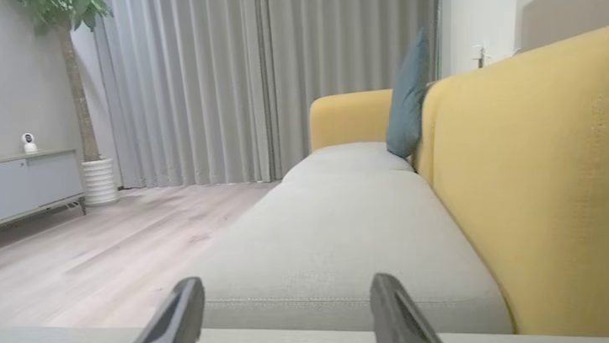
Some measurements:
<question>Which is farther away in this picture, the spot at pixel (492, 166) or the spot at pixel (322, 50)?
Options: the spot at pixel (492, 166) | the spot at pixel (322, 50)</question>
<answer>the spot at pixel (322, 50)</answer>
<question>What's the range from the camera to the spot at pixel (451, 104)?
Options: 4.2 feet | 18.2 feet | 2.0 feet | 8.7 feet</question>
<answer>4.2 feet</answer>
<question>What's the front-to-back distance from the spot at pixel (463, 256) to the spot at pixel (87, 84), relative to the camera?
Options: 10.0 feet | 5.8 feet | 3.4 feet | 2.0 feet</question>
<answer>10.0 feet</answer>
<question>Hey, which is nearer the camera, the spot at pixel (61, 249) or the spot at pixel (424, 134)?
Options: the spot at pixel (61, 249) | the spot at pixel (424, 134)</question>
<answer>the spot at pixel (424, 134)</answer>
<question>Find the distance between the spot at pixel (61, 249) and the spot at pixel (424, 134).
Options: 6.3 feet | 3.7 feet</question>
<answer>6.3 feet</answer>
